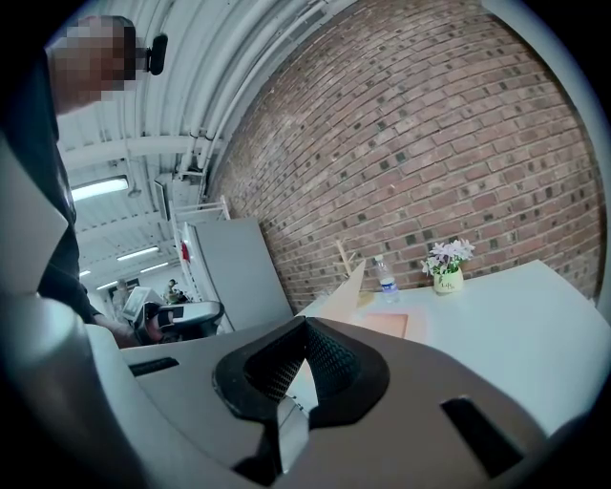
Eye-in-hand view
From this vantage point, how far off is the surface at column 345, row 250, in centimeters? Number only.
79.2
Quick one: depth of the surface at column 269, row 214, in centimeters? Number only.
115.2
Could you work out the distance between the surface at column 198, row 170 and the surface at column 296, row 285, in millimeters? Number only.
1974
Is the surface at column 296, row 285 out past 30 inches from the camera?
yes
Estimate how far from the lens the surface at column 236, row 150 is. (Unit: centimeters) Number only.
129.1
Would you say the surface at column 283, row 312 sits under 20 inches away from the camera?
no
